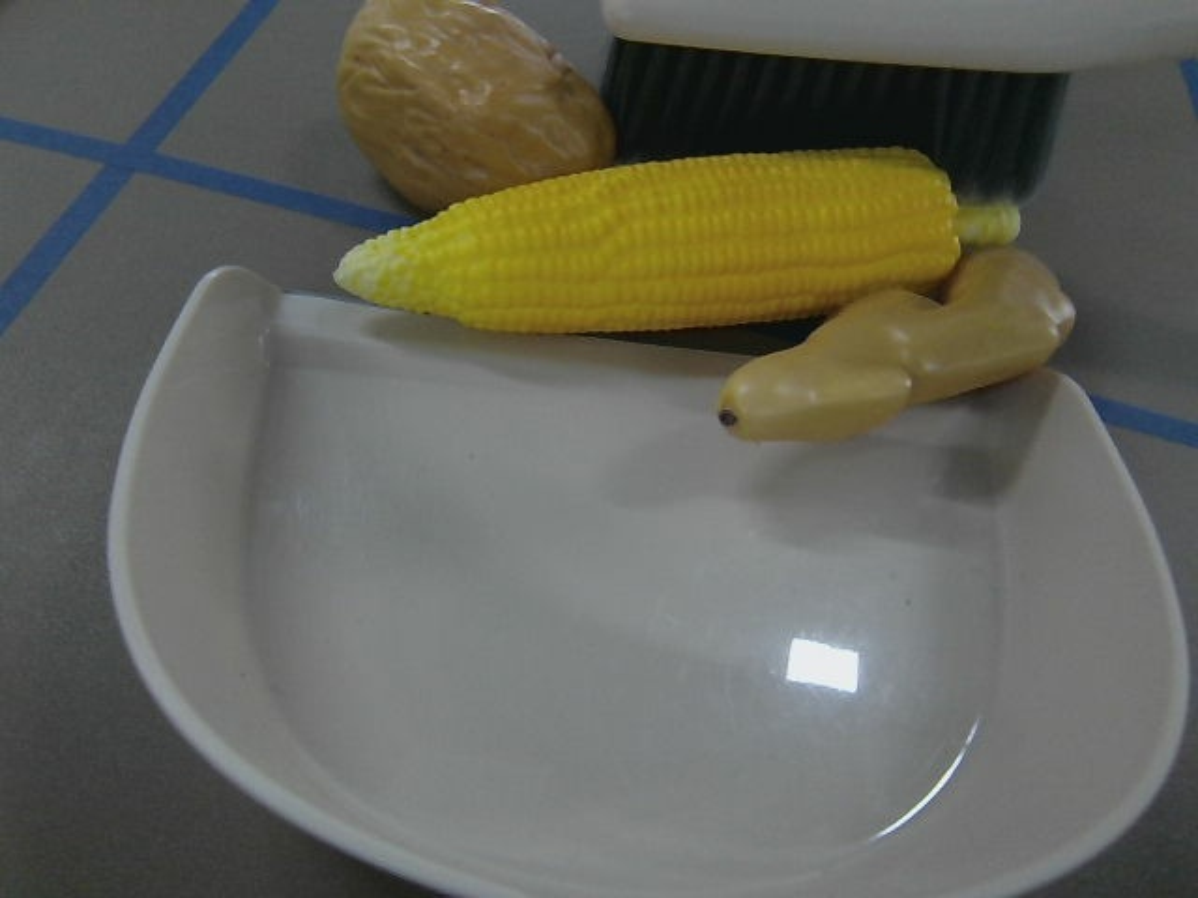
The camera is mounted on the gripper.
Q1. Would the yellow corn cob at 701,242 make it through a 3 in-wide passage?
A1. Yes.

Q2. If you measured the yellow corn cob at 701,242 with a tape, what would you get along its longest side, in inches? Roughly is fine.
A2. 8 in.

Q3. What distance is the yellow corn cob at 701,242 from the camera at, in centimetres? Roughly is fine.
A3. 24 cm.

